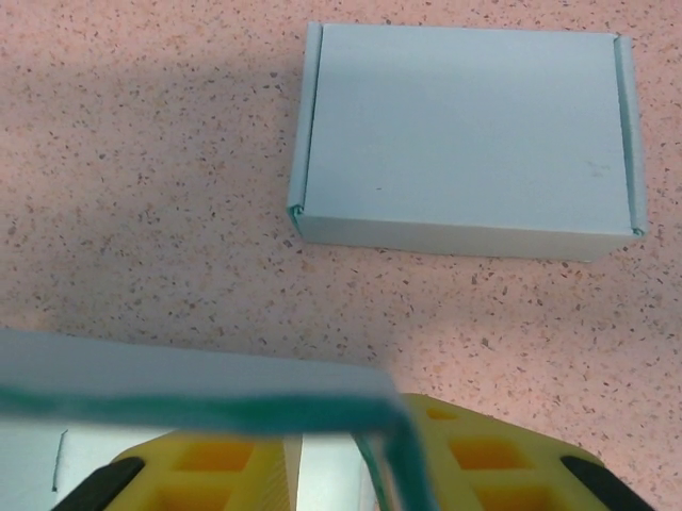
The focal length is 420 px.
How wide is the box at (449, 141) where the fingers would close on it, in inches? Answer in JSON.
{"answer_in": 4.3}
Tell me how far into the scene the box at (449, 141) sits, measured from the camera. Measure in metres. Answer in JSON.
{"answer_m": 0.187}
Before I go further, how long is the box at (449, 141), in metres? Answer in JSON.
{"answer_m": 0.154}
